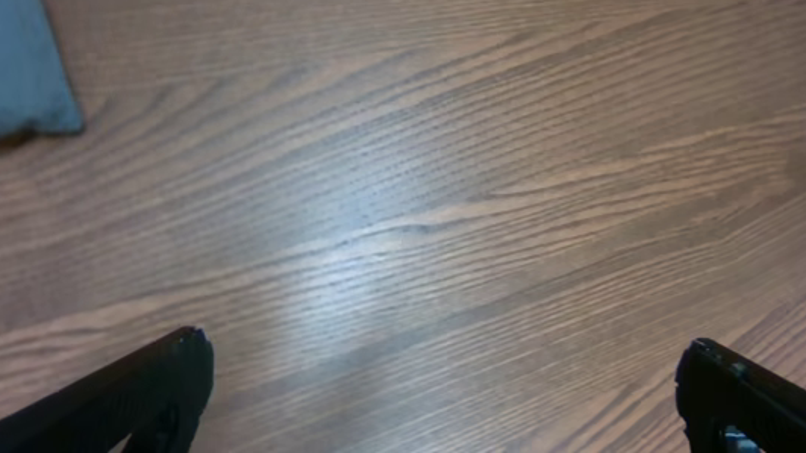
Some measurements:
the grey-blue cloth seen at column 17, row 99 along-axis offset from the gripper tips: 171 mm
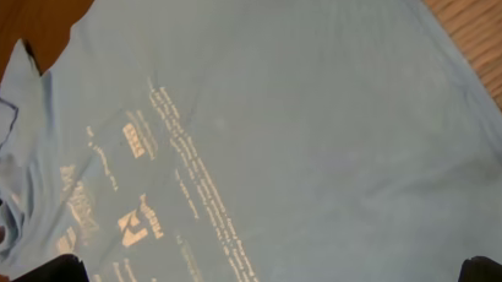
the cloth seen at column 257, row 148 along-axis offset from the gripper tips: 252 mm
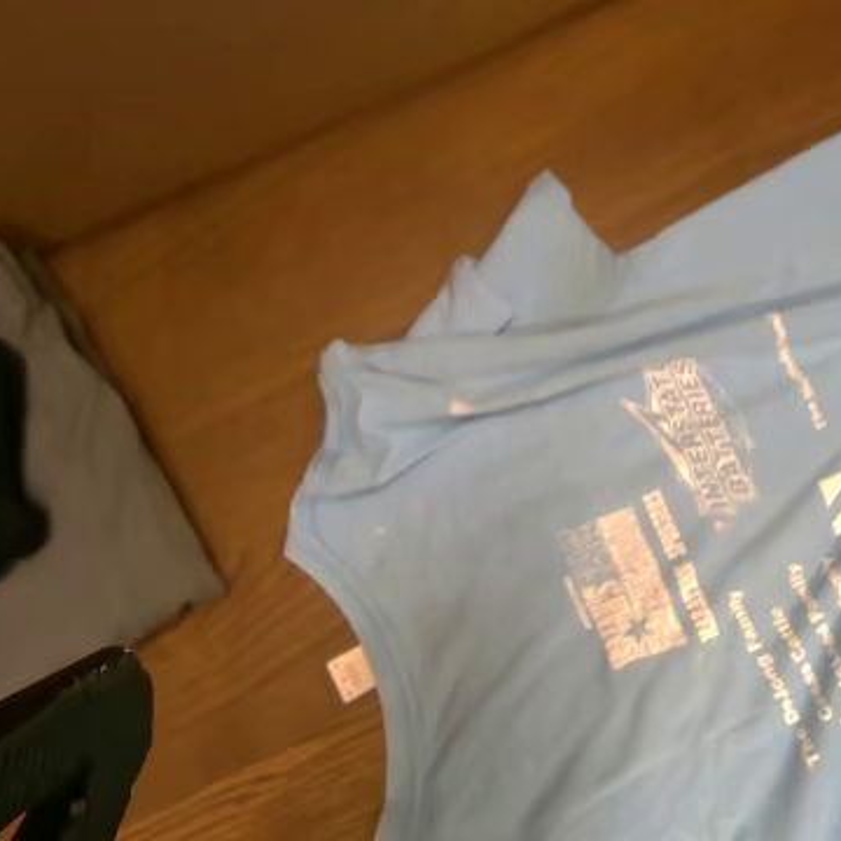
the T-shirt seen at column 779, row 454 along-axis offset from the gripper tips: 357 mm
